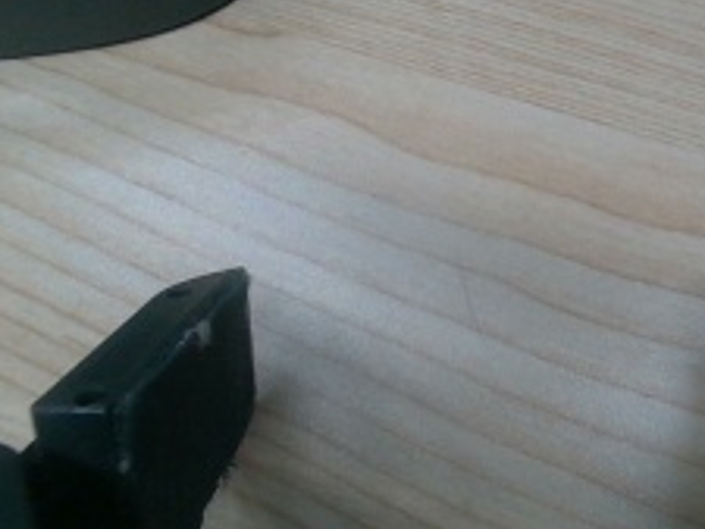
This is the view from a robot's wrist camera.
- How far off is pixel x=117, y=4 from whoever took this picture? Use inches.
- 7.5 in.
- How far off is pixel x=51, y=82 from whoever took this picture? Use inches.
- 7.7 in.
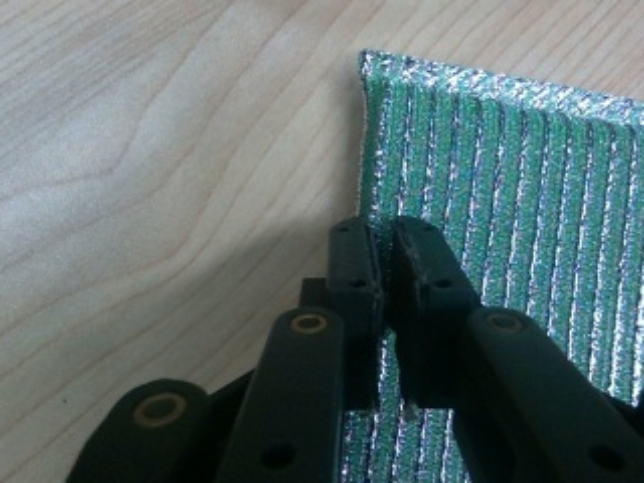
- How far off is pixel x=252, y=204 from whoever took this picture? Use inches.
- 4.5 in.
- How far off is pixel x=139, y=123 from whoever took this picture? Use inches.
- 4.3 in.
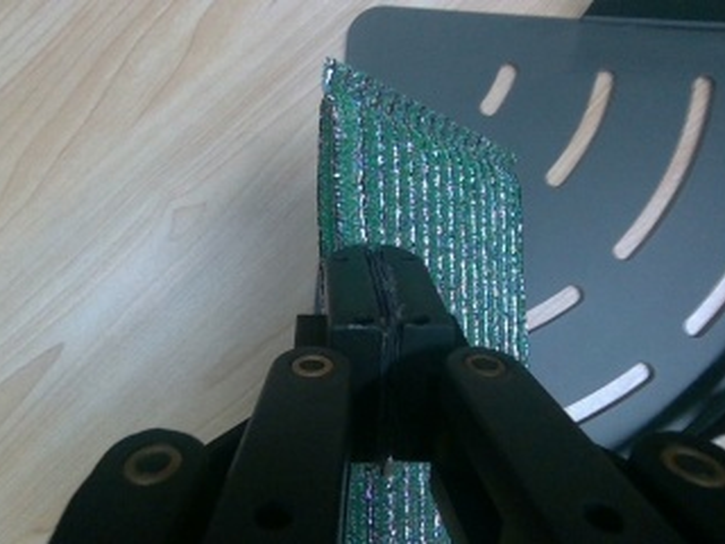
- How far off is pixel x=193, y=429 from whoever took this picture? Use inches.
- 7.7 in.
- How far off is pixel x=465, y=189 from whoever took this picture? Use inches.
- 6.2 in.
